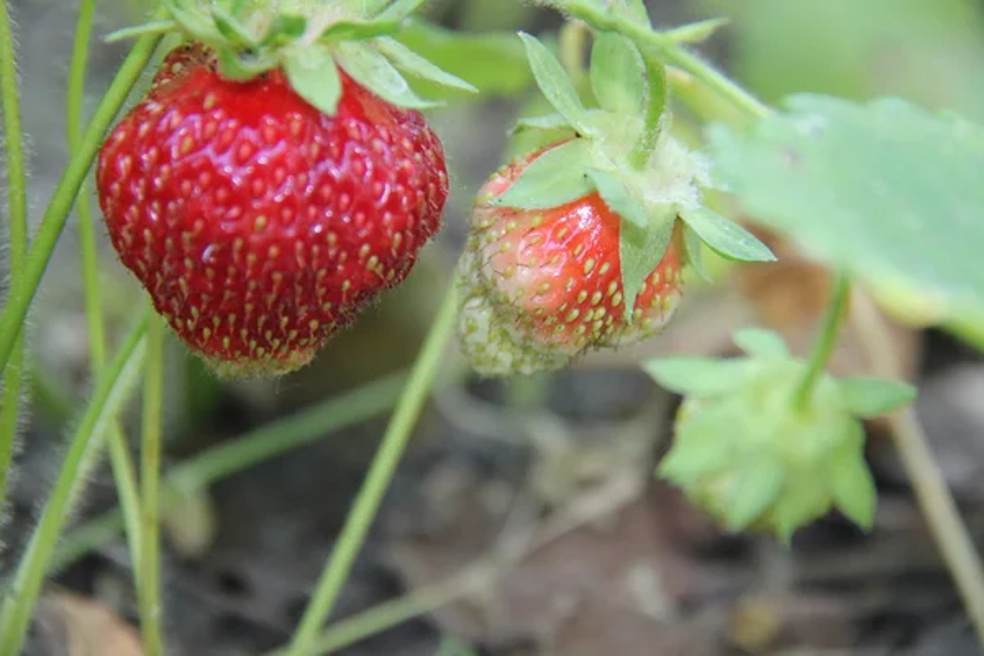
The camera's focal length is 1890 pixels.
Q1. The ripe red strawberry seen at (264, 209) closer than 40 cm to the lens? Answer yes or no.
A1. yes

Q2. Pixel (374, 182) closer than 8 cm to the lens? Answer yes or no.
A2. no

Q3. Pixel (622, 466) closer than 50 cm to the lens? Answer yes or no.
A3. yes

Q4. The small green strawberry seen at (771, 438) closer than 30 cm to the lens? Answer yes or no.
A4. yes

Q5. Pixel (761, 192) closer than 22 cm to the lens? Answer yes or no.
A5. yes

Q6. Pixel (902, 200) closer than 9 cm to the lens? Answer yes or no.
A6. no

